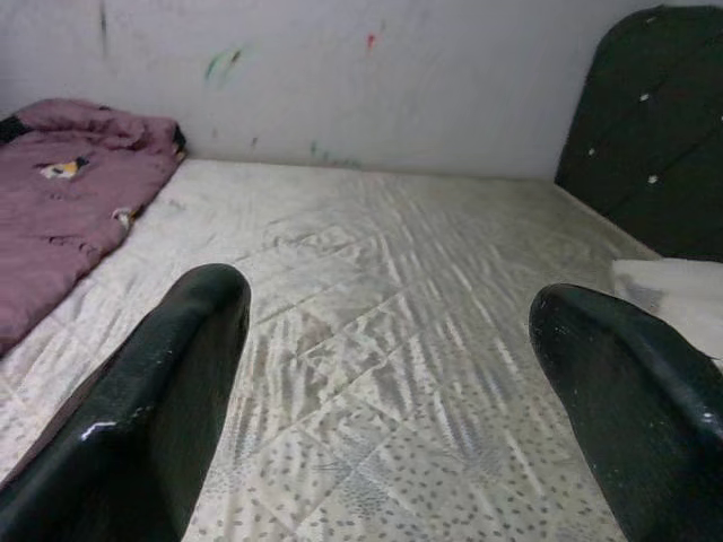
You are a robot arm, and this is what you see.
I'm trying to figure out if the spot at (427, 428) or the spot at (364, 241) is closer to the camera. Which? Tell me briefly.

The spot at (427, 428), I think.

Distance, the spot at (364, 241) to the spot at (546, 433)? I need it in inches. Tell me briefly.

Roughly 22.4 in.

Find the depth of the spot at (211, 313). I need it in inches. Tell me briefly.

3.1 in from the camera.

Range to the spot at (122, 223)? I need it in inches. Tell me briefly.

About 37.6 in from the camera.

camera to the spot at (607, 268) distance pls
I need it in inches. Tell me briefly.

The camera is 42.3 in from the spot at (607, 268).

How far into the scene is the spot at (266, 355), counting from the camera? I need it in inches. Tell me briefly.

The depth is 26.9 in.

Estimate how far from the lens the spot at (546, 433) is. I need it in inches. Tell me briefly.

That's 24.0 in.

